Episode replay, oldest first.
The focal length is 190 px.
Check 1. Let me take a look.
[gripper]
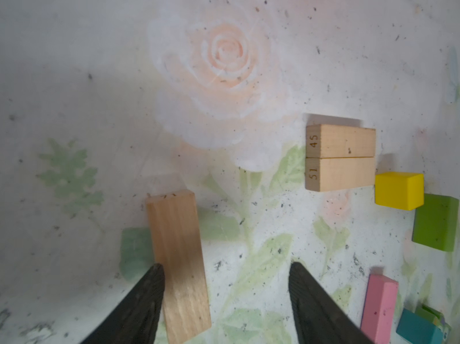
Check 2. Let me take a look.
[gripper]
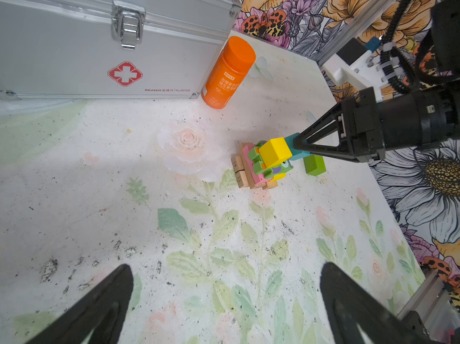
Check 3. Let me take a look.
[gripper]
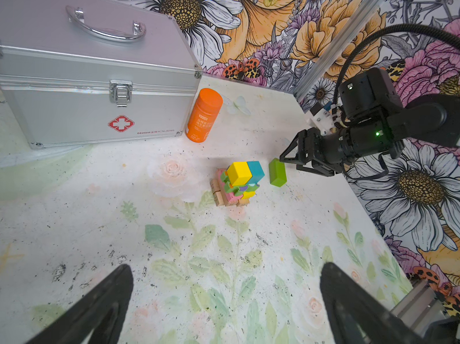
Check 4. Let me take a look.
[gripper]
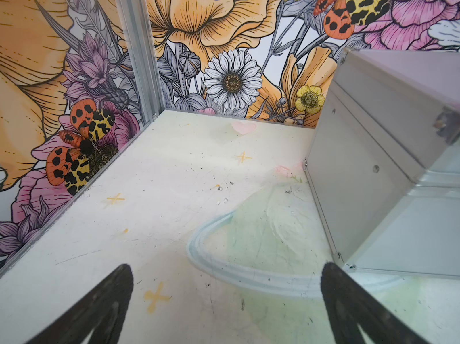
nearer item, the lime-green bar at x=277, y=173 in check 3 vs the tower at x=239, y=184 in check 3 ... The tower.
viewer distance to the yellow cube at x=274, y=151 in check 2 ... 26.9 cm.
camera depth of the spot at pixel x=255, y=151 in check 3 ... 52.7 cm.
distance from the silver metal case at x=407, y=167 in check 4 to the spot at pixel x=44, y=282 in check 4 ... 31.2 cm.
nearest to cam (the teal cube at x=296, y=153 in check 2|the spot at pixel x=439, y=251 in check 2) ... The teal cube at x=296, y=153 in check 2.
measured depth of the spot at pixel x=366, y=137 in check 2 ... 21.5 cm.
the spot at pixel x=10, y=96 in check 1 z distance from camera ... 8.1 cm.
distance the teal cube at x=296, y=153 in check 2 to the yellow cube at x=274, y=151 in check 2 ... 4.5 cm.
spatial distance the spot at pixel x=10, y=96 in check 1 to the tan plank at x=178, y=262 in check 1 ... 10.3 cm.
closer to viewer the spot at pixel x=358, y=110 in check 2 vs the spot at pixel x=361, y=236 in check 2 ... The spot at pixel x=358, y=110 in check 2.
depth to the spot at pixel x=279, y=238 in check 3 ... 41.9 cm.
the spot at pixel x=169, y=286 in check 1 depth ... 10.4 cm.
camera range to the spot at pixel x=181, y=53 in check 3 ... 32.2 cm.
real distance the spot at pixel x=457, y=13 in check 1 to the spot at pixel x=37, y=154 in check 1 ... 52.4 cm.
